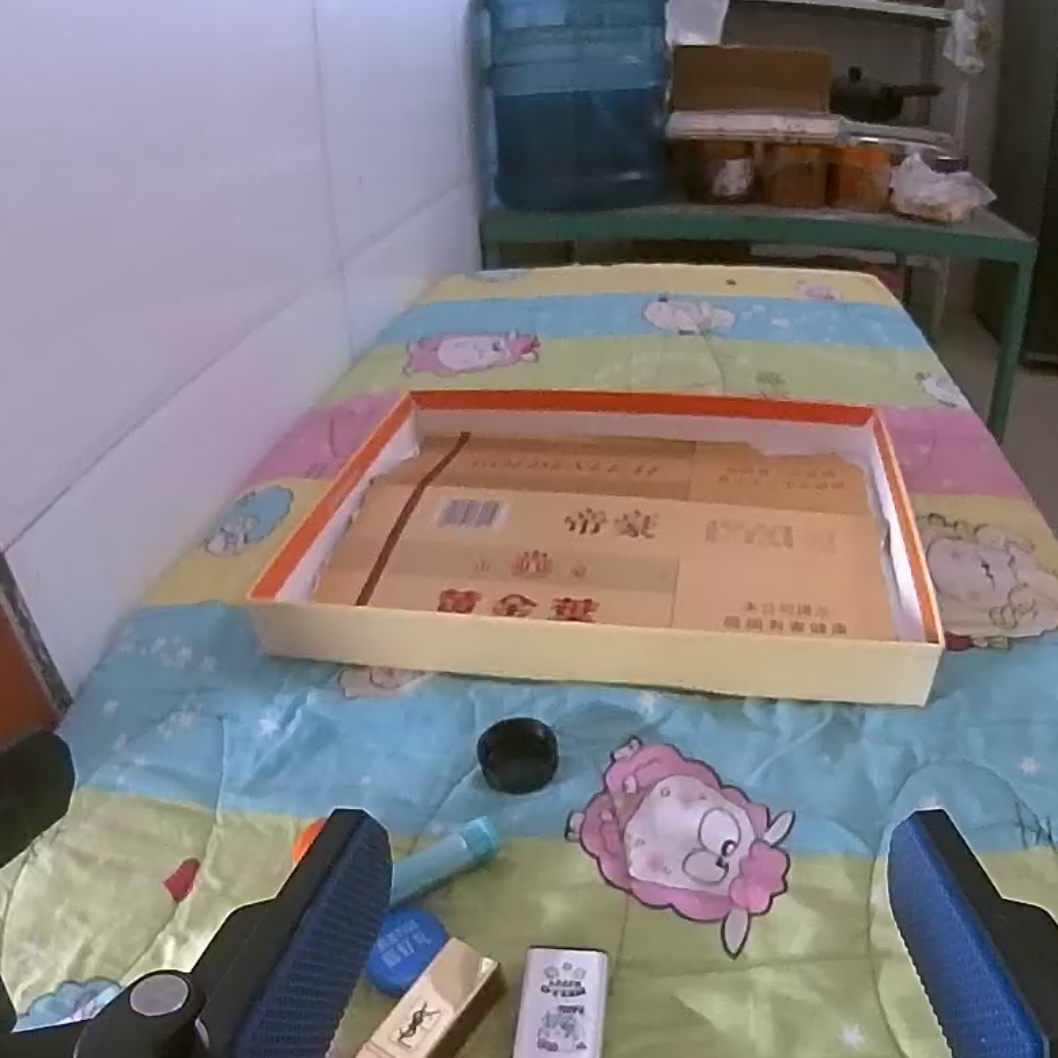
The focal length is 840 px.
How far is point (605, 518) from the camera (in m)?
0.437
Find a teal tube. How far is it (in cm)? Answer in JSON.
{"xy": [445, 856], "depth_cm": 26.1}
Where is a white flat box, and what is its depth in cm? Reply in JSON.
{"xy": [560, 1043], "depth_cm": 21.5}
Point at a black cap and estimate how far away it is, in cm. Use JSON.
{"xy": [520, 754], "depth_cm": 30.8}
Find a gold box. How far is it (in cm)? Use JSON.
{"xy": [427, 1026], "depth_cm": 21.3}
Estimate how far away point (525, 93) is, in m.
1.036
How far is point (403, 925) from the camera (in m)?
0.245
